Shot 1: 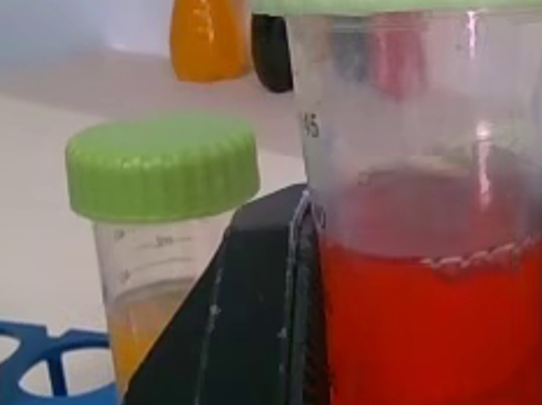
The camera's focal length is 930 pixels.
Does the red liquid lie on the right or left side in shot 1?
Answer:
right
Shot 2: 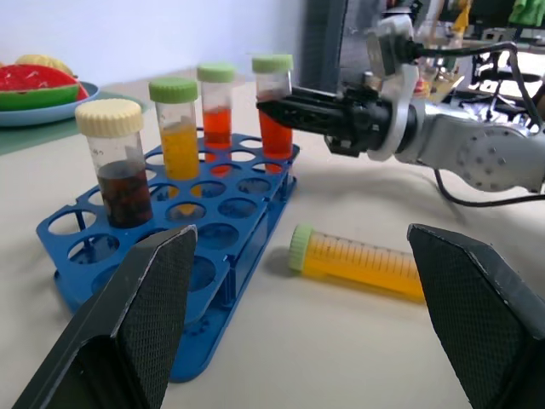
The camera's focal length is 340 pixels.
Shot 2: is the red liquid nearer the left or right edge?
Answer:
left
